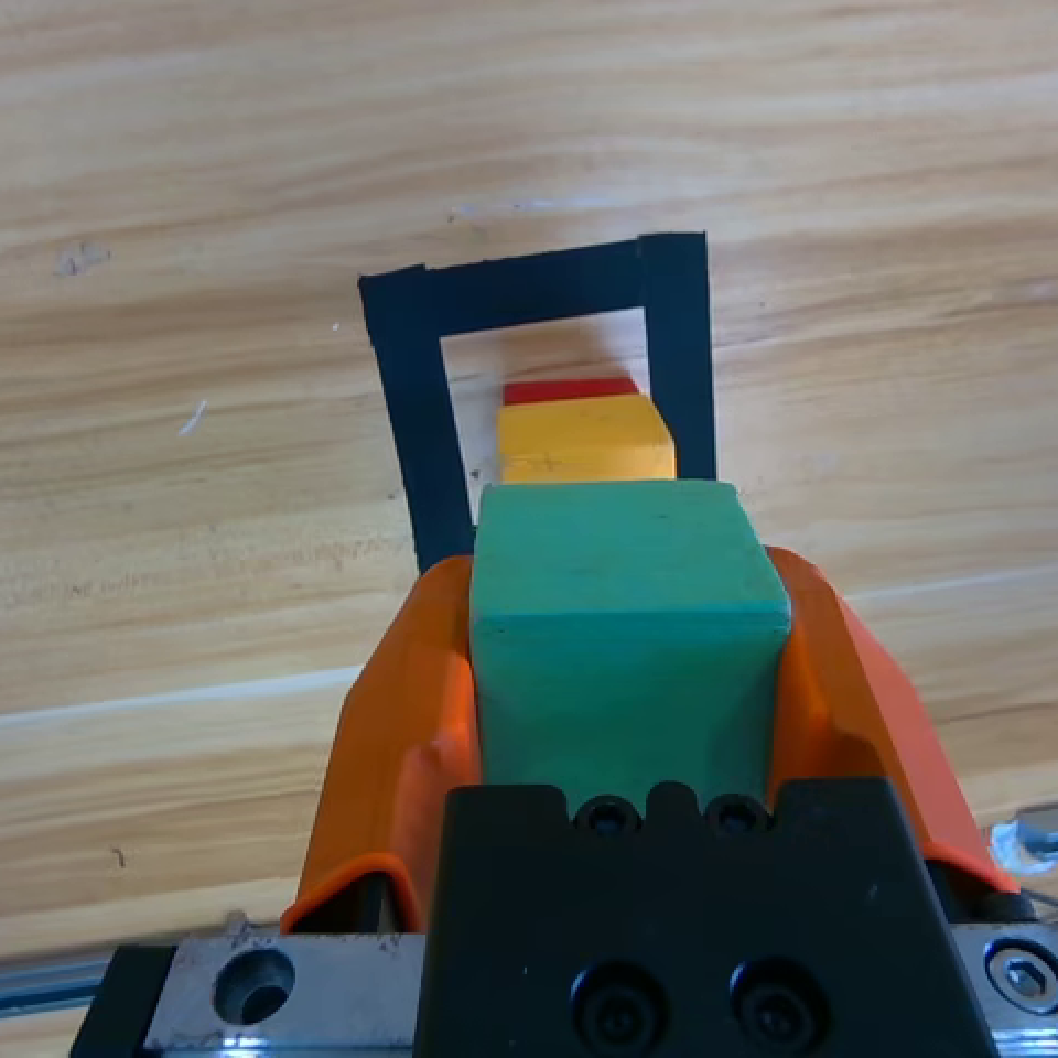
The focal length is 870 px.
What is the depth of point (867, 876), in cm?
7.1
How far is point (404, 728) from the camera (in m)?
0.099
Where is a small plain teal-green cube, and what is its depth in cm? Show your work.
Pixel: (629, 600)
Opposite edges: (473, 650), (786, 639)
Apparent size = √((786 - 473)² + (650 - 639)²) = 313 px
Real size ≈ 4.0 cm
Distance from the camera = focal length · real size / apparent size = 870 · 4.0 / 313 = 11.1 cm
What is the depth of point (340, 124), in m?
0.235
